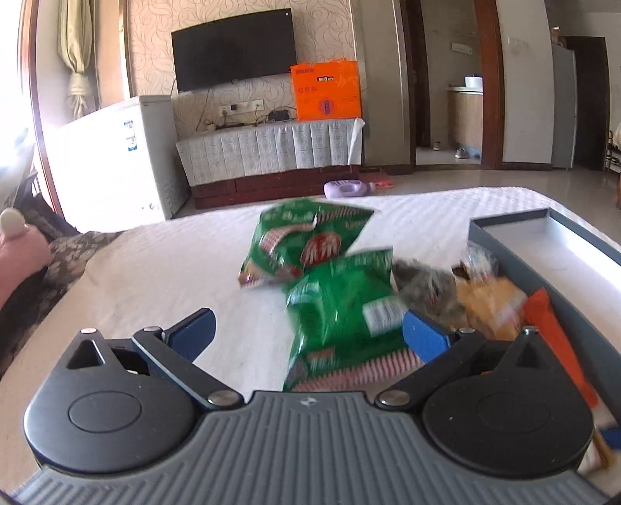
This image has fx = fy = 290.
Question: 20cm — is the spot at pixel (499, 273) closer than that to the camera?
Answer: No

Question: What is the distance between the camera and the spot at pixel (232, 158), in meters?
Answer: Estimated at 1.821m.

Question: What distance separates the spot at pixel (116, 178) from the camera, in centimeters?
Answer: The depth is 159.3cm.

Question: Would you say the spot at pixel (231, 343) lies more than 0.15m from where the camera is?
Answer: Yes

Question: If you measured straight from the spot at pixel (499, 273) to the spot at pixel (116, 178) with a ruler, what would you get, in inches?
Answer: approx 81.2in

